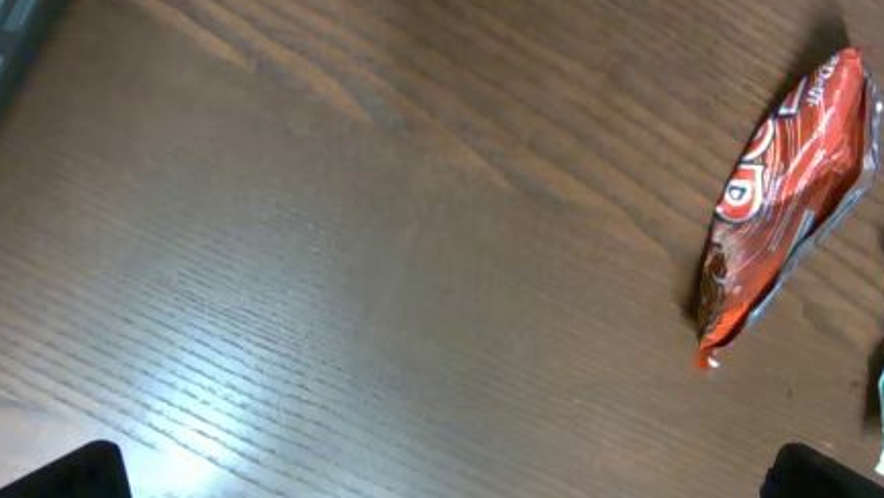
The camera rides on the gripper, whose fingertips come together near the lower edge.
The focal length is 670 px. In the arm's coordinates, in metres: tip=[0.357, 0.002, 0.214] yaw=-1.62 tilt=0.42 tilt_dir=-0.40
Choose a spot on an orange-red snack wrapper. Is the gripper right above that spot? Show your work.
Orange-red snack wrapper: pixel (809, 164)
Going straight down, the gripper lands at: (370, 286)
Gap right in the image ≈ 0.205 m
Gap up in the image ≈ 0.061 m
Image right, in the arm's axes = (cos(yaw), sin(yaw)) = (cos(-1.62), sin(-1.62)) = (-0.049, -0.999)
Image up, in the arm's axes = (-sin(yaw), cos(yaw)) = (0.999, -0.049)
Move = gap right × image right + gap up × image up = 0.205 × (-0.049, -0.999) + 0.061 × (0.999, -0.049) = (0.051, -0.208) m
Target = tip + move = (0.357, 0.002) + (0.051, -0.208) = (0.408, -0.206) m
Distance to move = √(0.051² + (-0.208)²) = 0.214 m
Lined up (within 0.02 m)? 0.214 ≥ 0.02, so no
